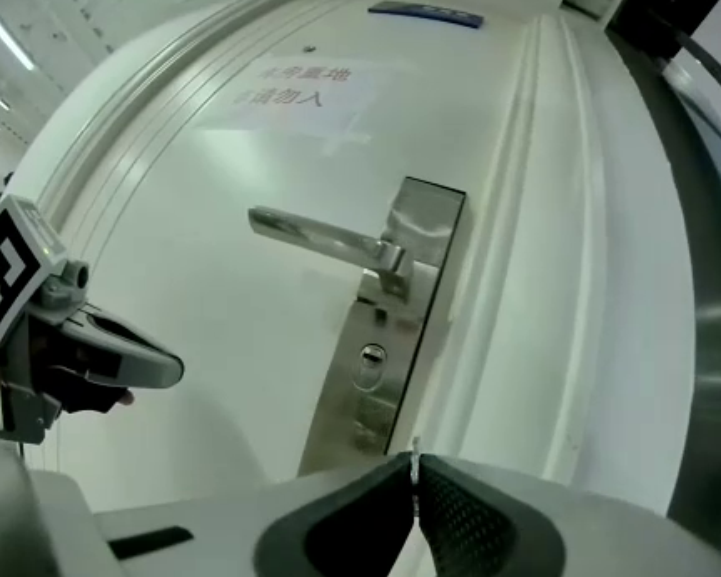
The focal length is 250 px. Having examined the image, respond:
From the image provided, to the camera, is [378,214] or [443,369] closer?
[443,369]

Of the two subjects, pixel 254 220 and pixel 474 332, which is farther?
pixel 254 220

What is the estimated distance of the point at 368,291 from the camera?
0.735ft

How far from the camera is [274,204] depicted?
0.29 meters

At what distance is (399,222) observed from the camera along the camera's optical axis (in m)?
0.25

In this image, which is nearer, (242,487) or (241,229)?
(242,487)

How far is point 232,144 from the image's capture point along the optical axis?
0.35m

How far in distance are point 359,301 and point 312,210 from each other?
0.12 meters

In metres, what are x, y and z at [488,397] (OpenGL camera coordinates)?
(0.088, -0.076, -0.150)

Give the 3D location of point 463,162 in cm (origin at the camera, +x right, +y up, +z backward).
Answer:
(11.5, 15.5, -27.7)

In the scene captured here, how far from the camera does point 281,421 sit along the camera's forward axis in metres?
0.21

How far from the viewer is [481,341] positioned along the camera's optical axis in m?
0.17

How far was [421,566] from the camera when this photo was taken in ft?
0.37

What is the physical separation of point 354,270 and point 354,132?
0.20 metres

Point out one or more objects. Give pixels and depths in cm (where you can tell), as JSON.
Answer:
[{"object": "key", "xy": [414, 471]}, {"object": "handle", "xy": [317, 232], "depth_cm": 18.4}]

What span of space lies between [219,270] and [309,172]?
0.15 metres

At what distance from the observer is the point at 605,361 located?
0.15 m

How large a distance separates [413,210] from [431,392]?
7.01 inches
